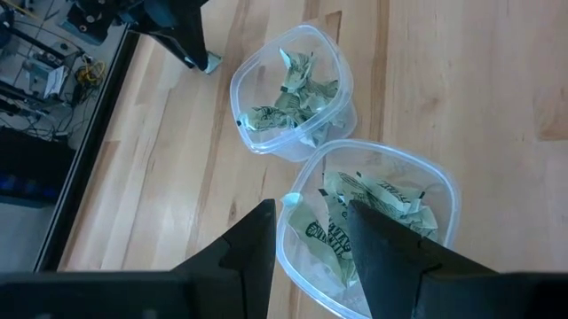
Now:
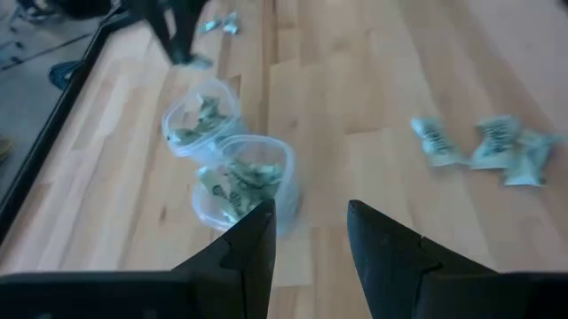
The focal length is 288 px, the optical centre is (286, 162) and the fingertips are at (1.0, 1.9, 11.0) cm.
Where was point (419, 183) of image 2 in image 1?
out of view
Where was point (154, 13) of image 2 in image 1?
out of view
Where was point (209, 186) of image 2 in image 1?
[302, 228]
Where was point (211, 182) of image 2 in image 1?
[304, 221]
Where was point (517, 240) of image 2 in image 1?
out of view
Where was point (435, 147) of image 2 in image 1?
out of view
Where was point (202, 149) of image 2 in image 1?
[289, 143]
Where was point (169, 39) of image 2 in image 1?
out of view
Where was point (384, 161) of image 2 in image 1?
out of view
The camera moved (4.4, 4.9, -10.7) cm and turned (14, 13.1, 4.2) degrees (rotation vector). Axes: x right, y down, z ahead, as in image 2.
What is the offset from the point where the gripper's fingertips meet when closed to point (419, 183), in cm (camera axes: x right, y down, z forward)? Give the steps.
Same point in image 1: out of view, so can't triangulate
Estimated depth ≈ 24.6 cm
Right of the camera = (x − centre x) × depth / focal length = (419 − 286) × 24.6 / 288 = 11.4 cm
Down from the camera = (y − centre y) × depth / focal length = (183 − 162) × 24.6 / 288 = 1.8 cm
From the fingertips = (right, down, depth) − fingertips = (11.4, 1.8, 24.6) − (1.0, 1.9, 11.0) = (10.4, -0.1, 13.6) cm
Between the fingers? no
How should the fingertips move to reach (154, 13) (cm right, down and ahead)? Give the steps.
Same point in image 1: out of view, so can't triangulate
Estimated depth ≈ 22.4 cm
Right of the camera ≈ -10.4 cm
Down from the camera ≈ -11.7 cm
From the fingertips = (right, down, depth) − fingertips = (-10.4, -11.7, 22.4) − (1.0, 1.9, 11.0) = (-11.4, -13.6, 11.4) cm
Between the fingers? no
